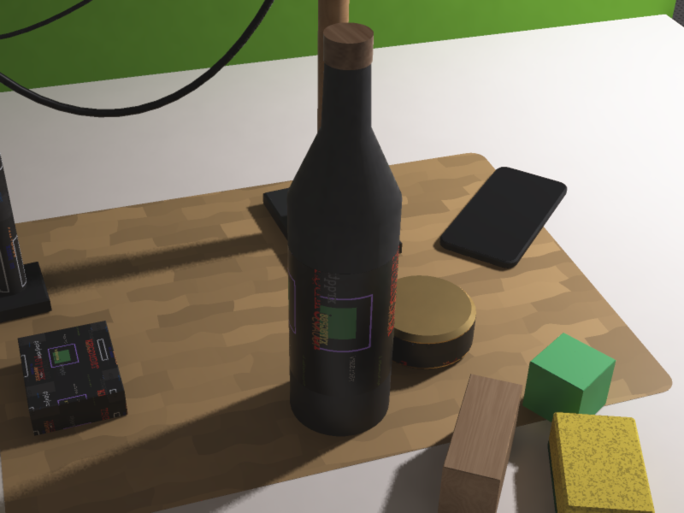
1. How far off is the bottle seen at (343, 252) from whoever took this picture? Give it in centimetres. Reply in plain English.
It's 65.8 cm away.
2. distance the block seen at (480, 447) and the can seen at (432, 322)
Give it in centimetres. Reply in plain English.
I get 15.0 cm.
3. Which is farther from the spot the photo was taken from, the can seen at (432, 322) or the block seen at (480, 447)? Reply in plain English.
The can lies farther out.
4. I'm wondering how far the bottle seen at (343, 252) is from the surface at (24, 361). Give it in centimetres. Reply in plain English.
approx 28.1 cm
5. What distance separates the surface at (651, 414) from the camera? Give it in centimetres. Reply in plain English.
Roughly 78.2 cm.
